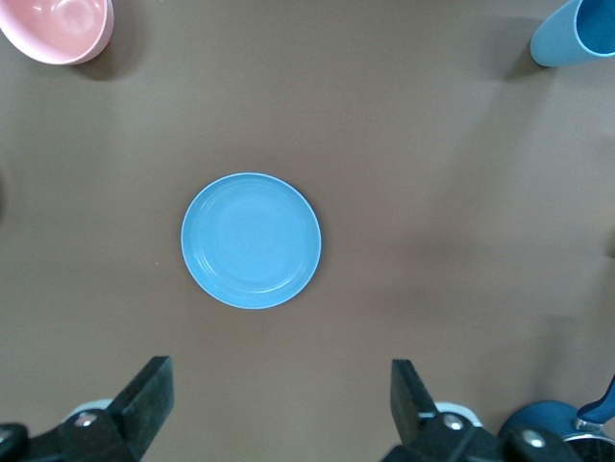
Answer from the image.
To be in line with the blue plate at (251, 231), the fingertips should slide 7 cm left.
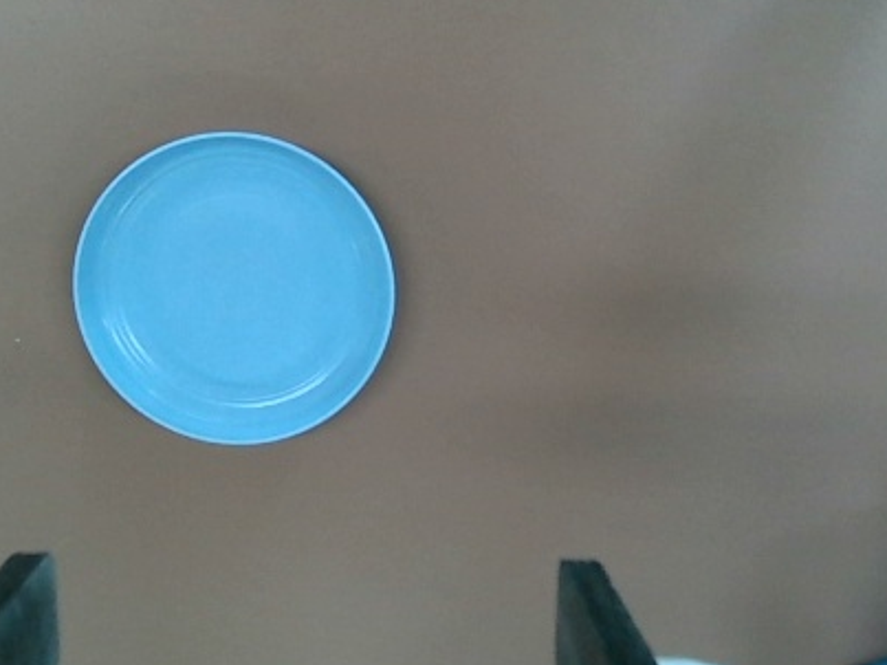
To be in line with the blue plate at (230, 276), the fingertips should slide 8 cm left.
